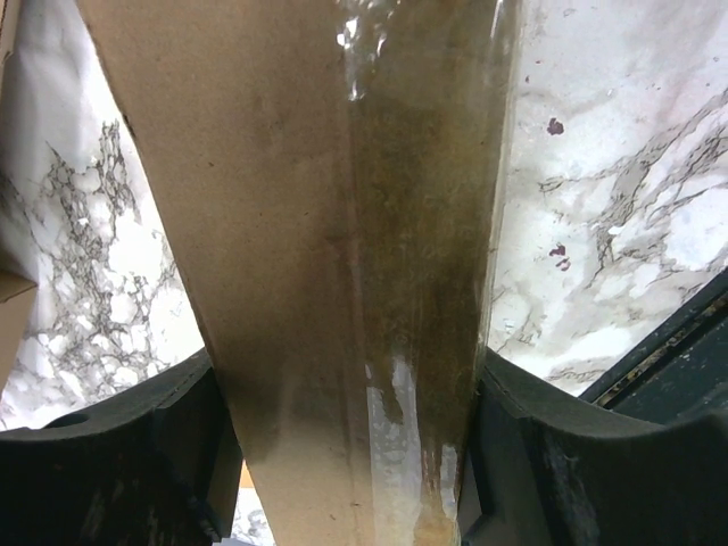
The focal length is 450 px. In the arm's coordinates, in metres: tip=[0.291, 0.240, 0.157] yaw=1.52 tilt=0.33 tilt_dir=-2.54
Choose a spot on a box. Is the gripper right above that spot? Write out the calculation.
Box: at (16, 289)
Spot straight below the gripper: (350, 334)
Offset right in the image ≈ -0.301 m
Offset up in the image ≈ -0.102 m (measured parallel to the ground, though from here the point appears above the landing spot)
Image right, in the arm's axes = (cos(yaw), sin(yaw)) = (cos(1.52), sin(1.52)) = (0.051, 0.999)
Image up, in the arm's axes = (-sin(yaw), cos(yaw)) = (-0.999, 0.051)
Move = offset right × image right + offset up × image up = -0.301 × (0.051, 0.999) + (-0.102) × (-0.999, 0.051) = (0.087, -0.306) m
Target = tip + move = (0.291, 0.240) + (0.087, -0.306) = (0.378, -0.066) m
Distance to move = √(0.087² + (-0.306)²) = 0.318 m
Lined up (within 0.02 m)? 0.318 ≥ 0.02, so no
